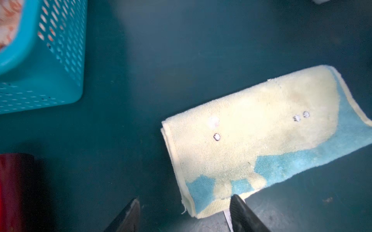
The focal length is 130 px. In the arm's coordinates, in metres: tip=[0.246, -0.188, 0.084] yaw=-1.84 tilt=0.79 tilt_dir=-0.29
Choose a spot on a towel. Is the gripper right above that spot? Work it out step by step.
Towel: at (262, 131)
Going straight down, the gripper lands at: (181, 191)
Offset right in the image ≈ 0.105 m
Offset up in the image ≈ 0.066 m
Image right, in the arm's axes = (cos(yaw), sin(yaw)) = (cos(-1.84), sin(-1.84)) = (-0.266, -0.964)
Image up, in the arm's axes = (-sin(yaw), cos(yaw)) = (0.964, -0.266)
Move = offset right × image right + offset up × image up = 0.105 × (-0.266, -0.964) + 0.066 × (0.964, -0.266) = (0.036, -0.119) m
New position = tip + move = (0.246, -0.188) + (0.036, -0.119) = (0.282, -0.307) m
Distance to move = √(0.036² + (-0.119)²) = 0.124 m
Lined up (within 0.02 m)? 0.124 ≥ 0.02, so no
